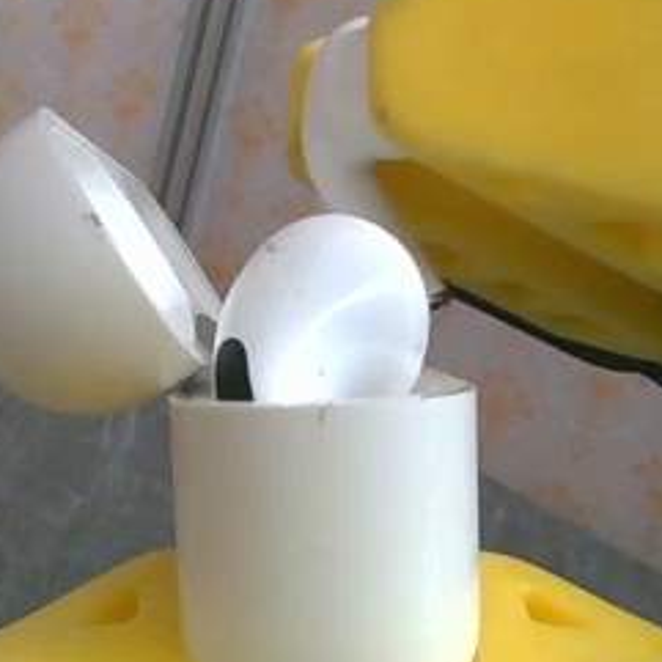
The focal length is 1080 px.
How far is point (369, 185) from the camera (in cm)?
12.2
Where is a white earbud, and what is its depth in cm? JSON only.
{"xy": [328, 306], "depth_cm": 8.0}
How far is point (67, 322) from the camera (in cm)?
8.2
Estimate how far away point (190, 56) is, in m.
0.922
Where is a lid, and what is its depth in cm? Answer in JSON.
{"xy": [78, 292], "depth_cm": 8.2}
